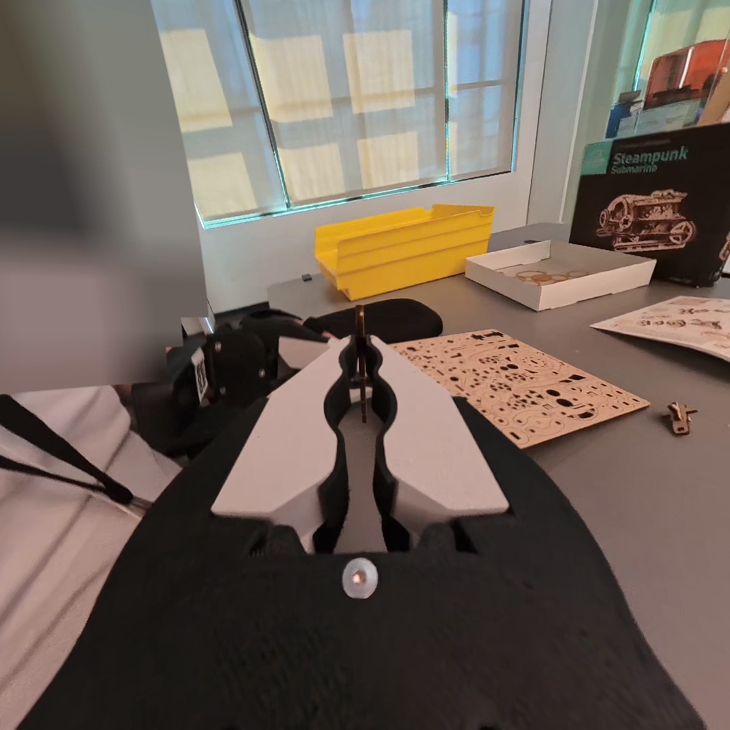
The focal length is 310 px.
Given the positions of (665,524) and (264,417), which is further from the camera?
(665,524)

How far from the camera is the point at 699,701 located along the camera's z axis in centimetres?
11.2

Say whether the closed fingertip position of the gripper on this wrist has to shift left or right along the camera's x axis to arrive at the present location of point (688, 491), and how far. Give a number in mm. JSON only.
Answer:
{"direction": "right", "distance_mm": 188}

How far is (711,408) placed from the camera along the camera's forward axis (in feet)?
0.734

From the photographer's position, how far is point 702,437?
8.05 inches

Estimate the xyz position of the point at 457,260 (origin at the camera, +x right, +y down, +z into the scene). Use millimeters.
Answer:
(166, -186, 546)

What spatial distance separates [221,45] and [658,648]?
319.5 cm

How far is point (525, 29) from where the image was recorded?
2.540 m

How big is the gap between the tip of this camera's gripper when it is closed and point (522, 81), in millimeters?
3832

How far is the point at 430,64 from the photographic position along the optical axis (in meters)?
2.497

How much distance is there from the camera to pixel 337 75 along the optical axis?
233.7 centimetres

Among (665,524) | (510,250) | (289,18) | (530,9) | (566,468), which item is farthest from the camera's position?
(530,9)

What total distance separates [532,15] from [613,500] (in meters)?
3.936

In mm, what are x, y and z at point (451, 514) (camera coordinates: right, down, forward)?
(18, 31, 64)

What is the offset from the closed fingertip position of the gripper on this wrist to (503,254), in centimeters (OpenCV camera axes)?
(24.5, -18.2, 38.5)

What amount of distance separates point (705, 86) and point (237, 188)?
3991mm

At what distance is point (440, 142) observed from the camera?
2771 mm

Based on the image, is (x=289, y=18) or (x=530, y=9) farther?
(x=530, y=9)

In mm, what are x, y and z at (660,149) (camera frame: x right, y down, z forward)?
(360, -263, 373)

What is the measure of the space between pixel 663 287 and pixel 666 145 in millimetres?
168

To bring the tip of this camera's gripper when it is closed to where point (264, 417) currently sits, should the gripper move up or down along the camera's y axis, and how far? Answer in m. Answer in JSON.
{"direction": "down", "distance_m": 0.028}

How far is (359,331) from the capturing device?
13.4 centimetres

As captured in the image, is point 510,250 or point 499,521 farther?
point 510,250

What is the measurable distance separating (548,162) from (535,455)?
3.735 meters

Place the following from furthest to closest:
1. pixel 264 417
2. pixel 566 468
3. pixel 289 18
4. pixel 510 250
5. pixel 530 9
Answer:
1. pixel 530 9
2. pixel 289 18
3. pixel 510 250
4. pixel 566 468
5. pixel 264 417

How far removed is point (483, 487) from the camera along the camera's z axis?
68 millimetres

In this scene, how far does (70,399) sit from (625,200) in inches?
26.68
